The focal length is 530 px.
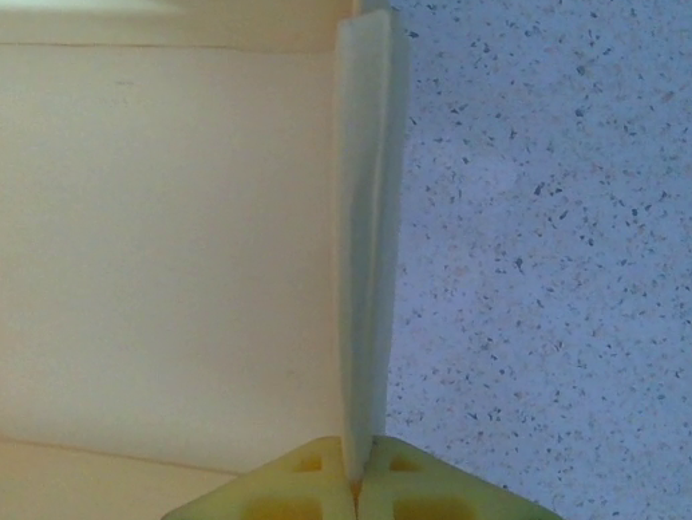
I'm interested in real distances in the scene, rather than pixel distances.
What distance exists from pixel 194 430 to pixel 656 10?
0.257 m

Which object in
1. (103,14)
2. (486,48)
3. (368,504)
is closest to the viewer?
(368,504)

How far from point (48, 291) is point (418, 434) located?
0.157 m

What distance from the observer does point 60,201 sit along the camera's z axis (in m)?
0.190

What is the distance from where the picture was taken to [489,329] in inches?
8.73

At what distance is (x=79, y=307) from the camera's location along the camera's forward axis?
0.195 metres

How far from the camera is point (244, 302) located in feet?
0.635

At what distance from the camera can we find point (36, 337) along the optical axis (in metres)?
0.196

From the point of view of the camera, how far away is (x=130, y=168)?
18.8 centimetres

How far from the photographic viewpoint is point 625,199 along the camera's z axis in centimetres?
22.8

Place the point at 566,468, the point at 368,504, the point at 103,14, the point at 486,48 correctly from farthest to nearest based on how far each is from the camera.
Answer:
the point at 566,468 → the point at 486,48 → the point at 103,14 → the point at 368,504

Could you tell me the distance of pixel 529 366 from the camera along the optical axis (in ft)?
0.744

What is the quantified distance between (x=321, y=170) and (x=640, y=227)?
14.7 centimetres

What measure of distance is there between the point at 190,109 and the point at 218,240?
47 millimetres

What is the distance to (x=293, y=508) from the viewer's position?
0.234 ft

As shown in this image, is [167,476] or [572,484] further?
[572,484]

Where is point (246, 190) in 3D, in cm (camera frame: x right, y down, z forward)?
(-3.6, -2.5, 19.0)

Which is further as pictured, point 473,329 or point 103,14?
point 473,329

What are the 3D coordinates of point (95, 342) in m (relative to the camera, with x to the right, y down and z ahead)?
(-0.094, 0.031, 0.196)

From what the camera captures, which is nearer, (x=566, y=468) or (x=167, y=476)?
(x=167, y=476)

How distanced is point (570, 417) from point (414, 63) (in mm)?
168

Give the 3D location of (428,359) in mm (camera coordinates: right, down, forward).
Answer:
(35, 42, 218)

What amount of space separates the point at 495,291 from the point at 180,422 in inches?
5.41
